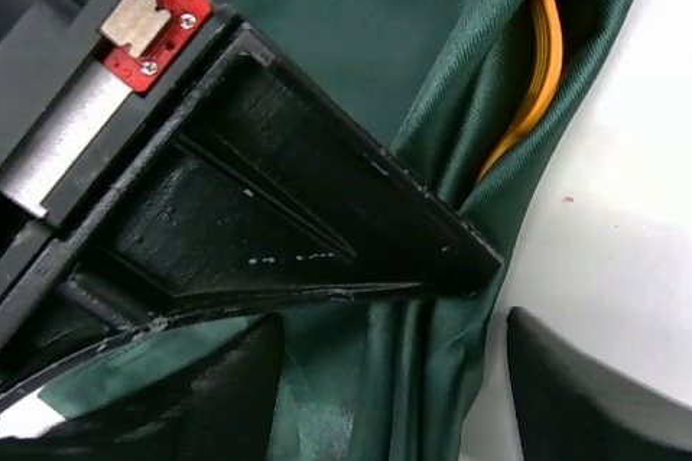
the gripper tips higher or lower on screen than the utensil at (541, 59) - lower
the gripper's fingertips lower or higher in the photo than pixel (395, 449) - higher
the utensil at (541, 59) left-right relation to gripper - right
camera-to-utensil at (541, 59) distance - 13.5 cm
